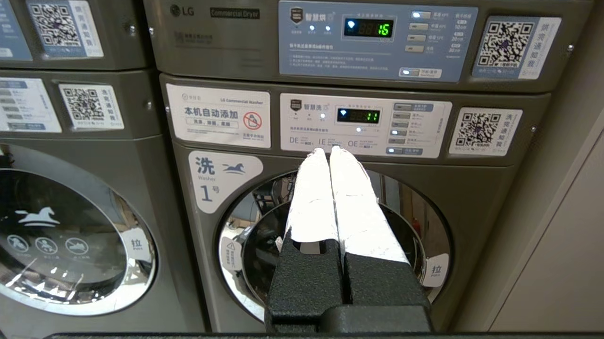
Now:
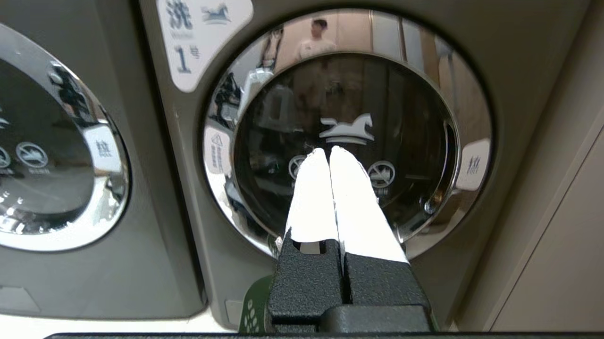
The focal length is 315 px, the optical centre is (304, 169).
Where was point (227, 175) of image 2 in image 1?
[238, 270]
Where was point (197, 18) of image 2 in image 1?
[219, 168]
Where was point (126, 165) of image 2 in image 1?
[154, 256]
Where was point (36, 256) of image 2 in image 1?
[72, 318]
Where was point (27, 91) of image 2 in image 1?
[79, 203]
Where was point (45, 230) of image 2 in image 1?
[82, 299]
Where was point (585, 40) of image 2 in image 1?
[521, 184]
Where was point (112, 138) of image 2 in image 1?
[144, 237]
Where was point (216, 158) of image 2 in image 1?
[229, 258]
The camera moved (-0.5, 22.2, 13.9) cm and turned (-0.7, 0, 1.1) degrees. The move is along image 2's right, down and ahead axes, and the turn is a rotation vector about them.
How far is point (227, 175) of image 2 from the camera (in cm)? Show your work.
Same point in image 1: (238, 270)
Lens distortion: small
Without the rotation = (238, 270) rotated by (0.7, 0, -1.1) degrees = (240, 267)
Shift in y = 267 − 175 = 92 px
Pixels from centre = 267 − 169 = 98 px
Depth = (focal length × move down − pixels from centre × move ahead) ÷ shift = (315 × 22.2 − 98 × 13.9) ÷ 92 = (6993 − 1362.2) ÷ 92 = 5630.8 ÷ 92 = 61.2 cm
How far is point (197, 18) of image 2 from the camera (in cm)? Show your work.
Same point in image 1: (219, 168)
Lens distortion: small
Without the rotation = (219, 168) rotated by (0.7, 0, -1.1) degrees = (219, 166)
Shift in y = 166 − 18 = 148 px
Pixels from centre = 166 − 169 = -3 px
Depth = (focal length × move down − pixels from centre × move ahead) ÷ shift = (315 × 22.2 − (-3) × 13.9) ÷ 148 = (6993 − (-41.7)) ÷ 148 = 7034.7 ÷ 148 = 47.5 cm
